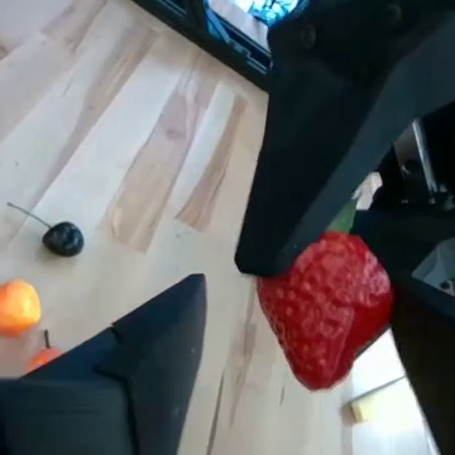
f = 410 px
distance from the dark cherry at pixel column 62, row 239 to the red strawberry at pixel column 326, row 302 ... 24.4 centimetres
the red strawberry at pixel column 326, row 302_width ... 2.9 centimetres
